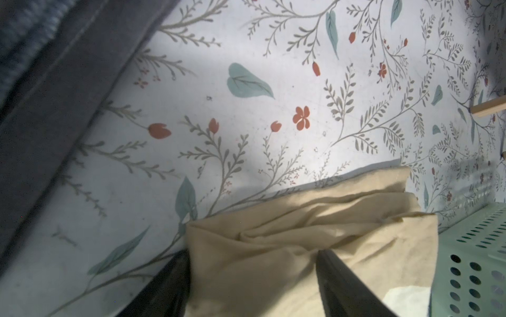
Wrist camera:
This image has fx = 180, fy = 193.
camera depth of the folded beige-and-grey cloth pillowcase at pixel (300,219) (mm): 124
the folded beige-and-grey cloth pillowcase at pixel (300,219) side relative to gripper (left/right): right
